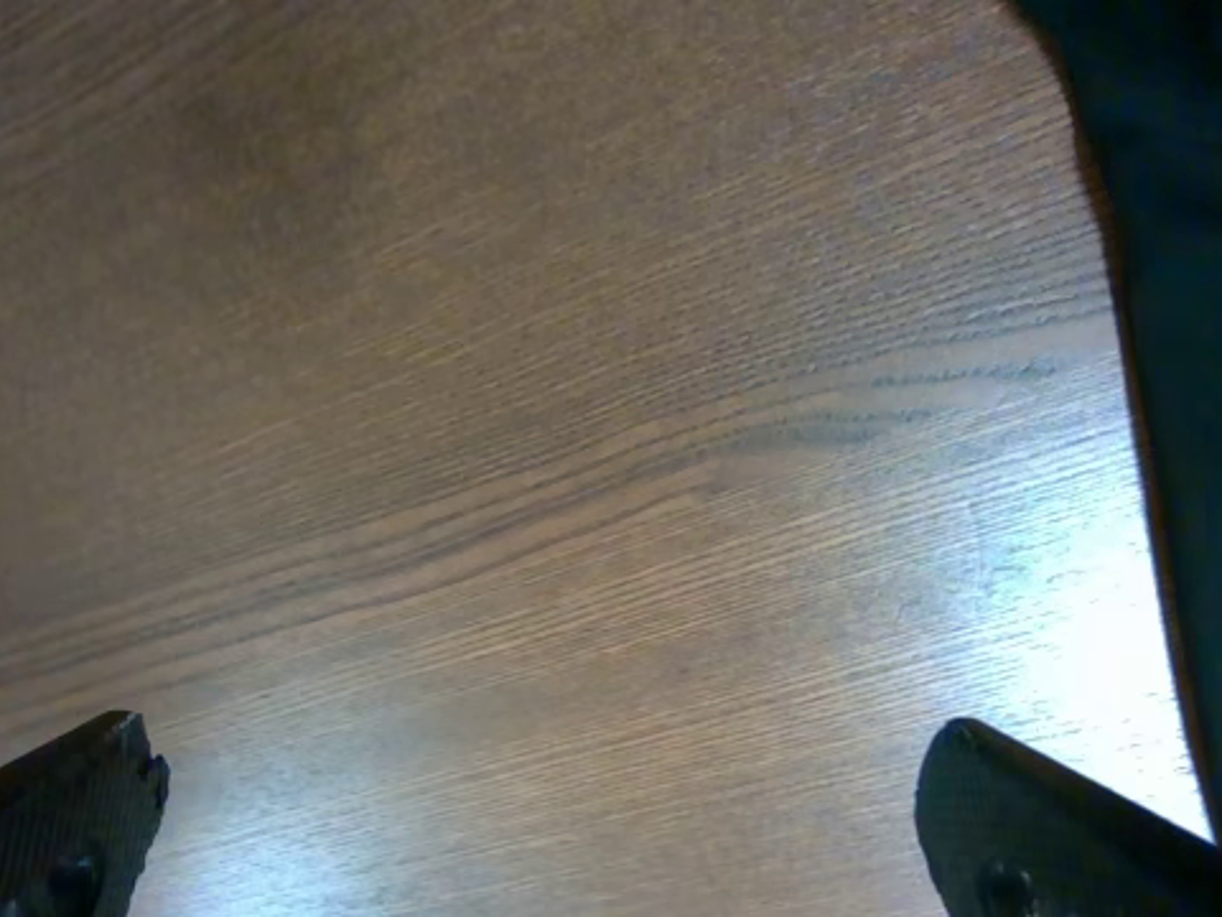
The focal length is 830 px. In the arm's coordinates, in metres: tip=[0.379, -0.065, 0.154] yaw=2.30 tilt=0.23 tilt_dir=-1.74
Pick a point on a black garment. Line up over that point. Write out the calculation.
Black garment: pixel (1215, 85)
Going straight down, the gripper lands at: (618, 439)
Gap right in the picture ≈ 0.141 m
Gap up in the picture ≈ 0.095 m
Picture right, in the arm's axes = (cos(yaw), sin(yaw)) = (cos(2.30), sin(2.30)) = (-0.666, 0.746)
Picture up, in the arm's axes = (-sin(yaw), cos(yaw)) = (-0.746, -0.666)
Move = gap right × picture right + gap up × picture up = 0.141 × (-0.666, 0.746) + 0.095 × (-0.746, -0.666) = (-0.165, 0.042) m
Goal = tip + move = (0.379, -0.065) + (-0.165, 0.042) = (0.214, -0.023) m
Distance to move = √((-0.165)² + 0.042²) = 0.170 m
Lined up before moving (within 0.02 m)? 0.170 ≥ 0.02, so no
